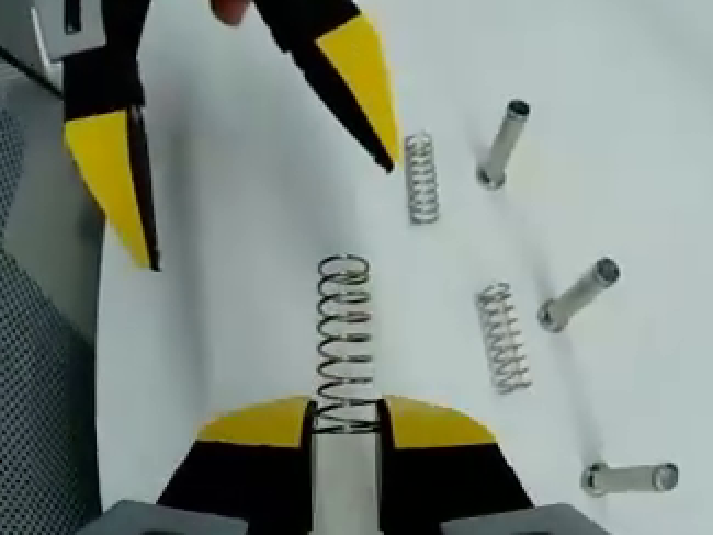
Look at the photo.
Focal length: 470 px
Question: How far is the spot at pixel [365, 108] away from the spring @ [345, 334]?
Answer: 11.0 centimeters.

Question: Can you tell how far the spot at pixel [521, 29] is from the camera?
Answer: 31.4 centimeters.

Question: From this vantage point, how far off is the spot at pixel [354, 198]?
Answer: 24.6 centimeters.

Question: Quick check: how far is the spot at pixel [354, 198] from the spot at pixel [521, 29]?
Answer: 20.9 centimeters.

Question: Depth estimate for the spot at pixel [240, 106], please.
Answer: 27.4 centimeters.

